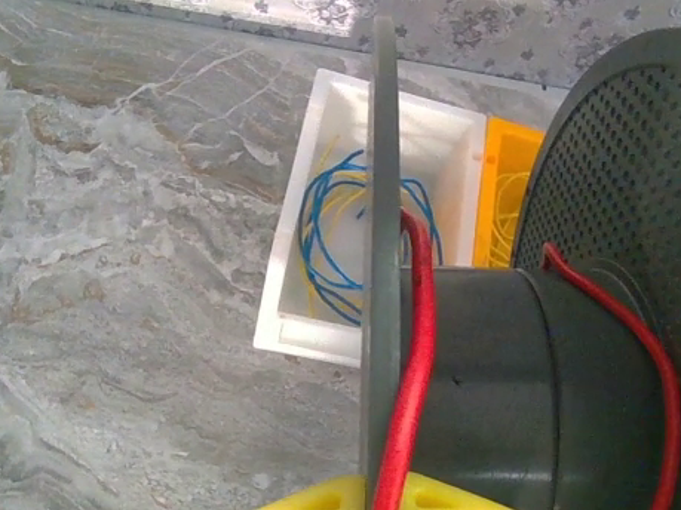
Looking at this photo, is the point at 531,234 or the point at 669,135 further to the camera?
the point at 531,234

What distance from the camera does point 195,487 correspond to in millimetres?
362

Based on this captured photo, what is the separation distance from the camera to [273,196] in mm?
441

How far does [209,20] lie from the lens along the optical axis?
1.622 ft

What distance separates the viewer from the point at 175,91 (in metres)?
0.46

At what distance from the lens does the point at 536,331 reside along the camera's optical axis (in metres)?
0.13

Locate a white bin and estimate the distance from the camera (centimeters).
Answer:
(290, 285), 37.4 centimeters

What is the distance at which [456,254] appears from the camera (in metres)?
0.36

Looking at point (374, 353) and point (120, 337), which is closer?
point (374, 353)

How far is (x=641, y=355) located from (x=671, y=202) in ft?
0.11

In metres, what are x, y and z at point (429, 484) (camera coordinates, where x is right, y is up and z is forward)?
(0.013, -0.033, 0.081)

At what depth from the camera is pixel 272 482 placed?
0.37 metres

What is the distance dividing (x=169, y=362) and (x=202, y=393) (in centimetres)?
3.0

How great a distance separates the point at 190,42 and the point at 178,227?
159 millimetres

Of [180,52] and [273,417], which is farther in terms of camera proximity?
[180,52]

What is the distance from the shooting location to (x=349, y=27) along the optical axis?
1.627ft

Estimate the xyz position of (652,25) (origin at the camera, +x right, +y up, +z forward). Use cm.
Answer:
(25.7, 18.9, 47.7)
